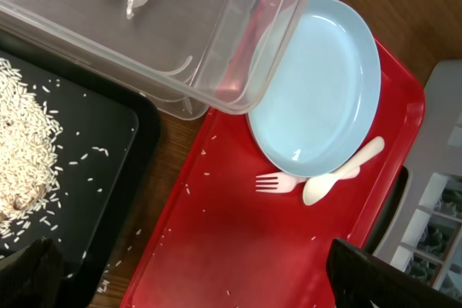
Q: Relative to the hand, does the black tray @ (109, 146) fall on the left or right? Reply in plain English.
A: Should be left.
Q: With respect to the gripper, is the pale blue plate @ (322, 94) located on the left or on the right? Reply in plain English.
A: That's right.
Q: you're the gripper. is the fork less than 40 cm from your fingertips?
A: Yep
Q: Side of the red tray @ (263, 248) with respect to the end effector: left or right? Reply in plain English.
A: Should be right.
